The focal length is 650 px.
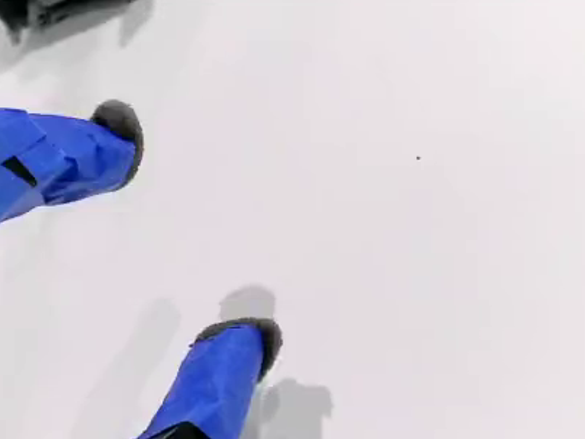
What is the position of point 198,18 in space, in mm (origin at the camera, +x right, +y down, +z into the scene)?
(-32, -68, 227)

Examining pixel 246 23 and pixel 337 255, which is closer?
pixel 337 255

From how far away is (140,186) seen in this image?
0.704 ft

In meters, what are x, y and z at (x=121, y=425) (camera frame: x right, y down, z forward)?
(-0.048, 0.057, 0.180)

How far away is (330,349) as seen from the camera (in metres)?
0.15

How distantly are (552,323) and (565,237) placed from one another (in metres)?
0.02

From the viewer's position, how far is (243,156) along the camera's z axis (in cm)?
19.1

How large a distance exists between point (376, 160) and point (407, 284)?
3.4 cm

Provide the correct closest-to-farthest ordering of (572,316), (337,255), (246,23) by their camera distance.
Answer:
(572,316), (337,255), (246,23)

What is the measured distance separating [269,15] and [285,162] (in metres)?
0.05

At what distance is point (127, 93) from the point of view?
0.777ft

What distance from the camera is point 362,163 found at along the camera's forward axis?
0.16m

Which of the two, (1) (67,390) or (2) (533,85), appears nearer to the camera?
(2) (533,85)

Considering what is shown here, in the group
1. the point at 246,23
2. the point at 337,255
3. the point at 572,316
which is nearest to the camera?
the point at 572,316

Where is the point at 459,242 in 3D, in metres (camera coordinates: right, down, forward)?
(0.036, 0.005, 0.139)

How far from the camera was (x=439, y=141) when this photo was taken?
0.15 metres

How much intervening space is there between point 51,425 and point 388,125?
133 mm

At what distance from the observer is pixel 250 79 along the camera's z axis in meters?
0.20

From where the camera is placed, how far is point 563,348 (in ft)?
0.39

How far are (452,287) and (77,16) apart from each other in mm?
214

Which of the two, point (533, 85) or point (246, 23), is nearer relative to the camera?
point (533, 85)

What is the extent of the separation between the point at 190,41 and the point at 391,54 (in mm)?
82

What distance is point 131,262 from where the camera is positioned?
8.01 inches
